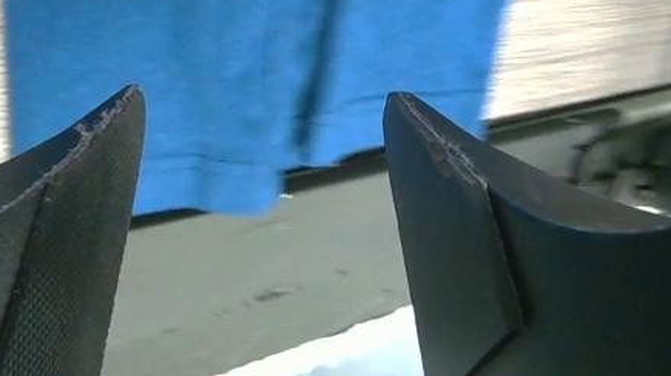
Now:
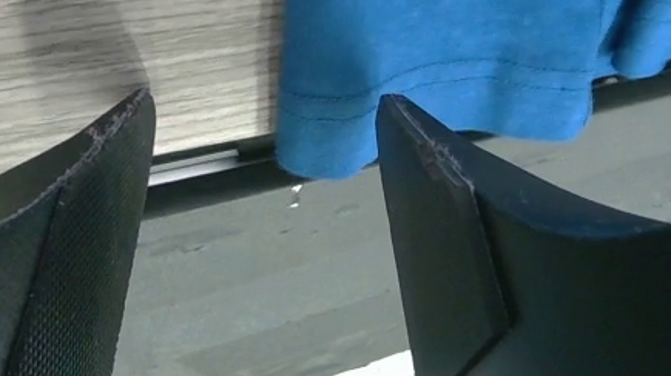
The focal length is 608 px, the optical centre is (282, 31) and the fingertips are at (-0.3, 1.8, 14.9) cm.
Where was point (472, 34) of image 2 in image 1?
[175, 137]
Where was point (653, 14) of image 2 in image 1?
[320, 120]
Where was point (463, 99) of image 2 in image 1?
[176, 184]
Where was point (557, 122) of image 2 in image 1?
[248, 201]
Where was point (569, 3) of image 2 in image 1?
[244, 115]
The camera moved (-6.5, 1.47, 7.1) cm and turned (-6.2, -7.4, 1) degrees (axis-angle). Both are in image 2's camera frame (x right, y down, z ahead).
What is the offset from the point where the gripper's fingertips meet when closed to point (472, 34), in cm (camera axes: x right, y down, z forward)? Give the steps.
In image 1: (175, 137)
Lens distortion: small
Without the rotation = (175, 137) rotated by (6.2, 7.4, -1) degrees = (257, 70)
Disparity in x = 257 - 472 = -215 px
Pixels from centre = 257 - 282 = -25 px
Depth = (focal length × move right - pixels from centre × move ahead) / disparity = (608 × (-6.5) - (-25) × 7.1) / (-215) = (-3952 - (-177.5)) / (-215) = -3774.5 / (-215) = 17.6 cm
Right of the camera = (x - centre x) × depth / focal length = (472 - 282) × 17.6 / 608 = 5.5 cm
Down from the camera = (y - centre y) × depth / focal length = (34 - 31) × 17.6 / 608 = 0.1 cm
From the fingertips = (right, down, depth) - fingertips = (5.5, 0.1, 17.6) - (-0.3, 1.8, 14.9) = (5.8, -1.7, 2.7) cm
Between the fingers? no
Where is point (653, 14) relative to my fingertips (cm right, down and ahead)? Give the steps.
In image 1: (320, 120)
Lens distortion: small
Without the rotation = (320, 120) rotated by (6.2, 7.4, -1) degrees = (400, 53)
Disparity in x = 400 - 653 = -253 px
Pixels from centre = 400 - 282 = 118 px
Depth = (focal length × move right - pixels from centre × move ahead) / disparity = (608 × (-6.5) - 118 × 7.1) / (-253) = (-3952 - 837.8) / (-253) = -4789.8 / (-253) = 18.9 cm
Right of the camera ≈ 11.7 cm
Down from the camera ≈ -0.5 cm
From the fingertips = (right, down, depth) - fingertips = (11.7, -0.5, 18.9) - (-0.3, 1.8, 14.9) = (12.0, -2.3, 4.0) cm
Between the fingers? no
